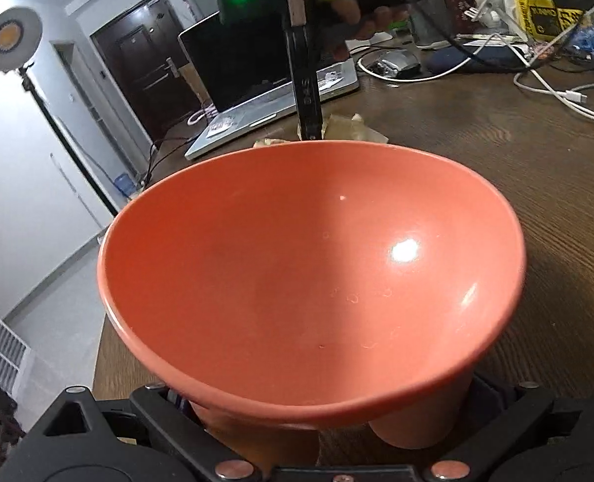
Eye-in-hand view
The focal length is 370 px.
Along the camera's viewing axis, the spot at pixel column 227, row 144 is 60 cm out.
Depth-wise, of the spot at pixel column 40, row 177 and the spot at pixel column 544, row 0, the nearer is the spot at pixel column 544, row 0.
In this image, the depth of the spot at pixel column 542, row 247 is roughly 17 cm.
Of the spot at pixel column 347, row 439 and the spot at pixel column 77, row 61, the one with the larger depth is the spot at pixel column 77, row 61.
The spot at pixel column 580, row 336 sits 12 cm from the camera.
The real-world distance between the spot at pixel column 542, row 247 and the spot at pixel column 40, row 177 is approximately 342 cm.
